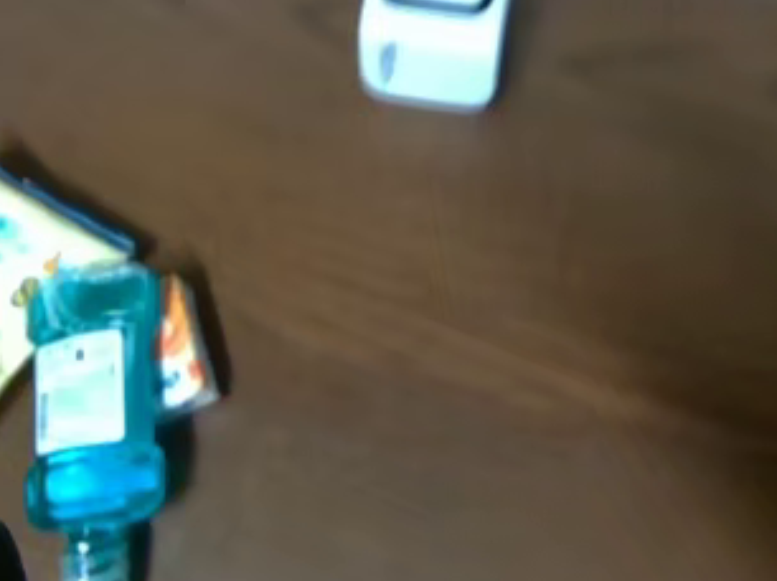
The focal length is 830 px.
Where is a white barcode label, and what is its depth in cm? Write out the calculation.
Pixel: (77, 364)
Endpoints: (79, 336), (79, 445)
Span in the image = 445 - 336 = 109 px
Actual span ≈ 5.5 cm
Depth = focal length × actual span / span in the image = 830 × 5.5 / 109 = 41.9 cm
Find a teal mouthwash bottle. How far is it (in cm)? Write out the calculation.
Pixel: (92, 305)
Endpoints: (36, 437), (153, 437)
Span in the image = 153 - 36 = 117 px
Actual span ≈ 6.1 cm
Depth = focal length × actual span / span in the image = 830 × 6.1 / 117 = 43.3 cm
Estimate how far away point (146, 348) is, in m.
0.429
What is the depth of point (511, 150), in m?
0.532
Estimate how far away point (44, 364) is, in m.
0.429
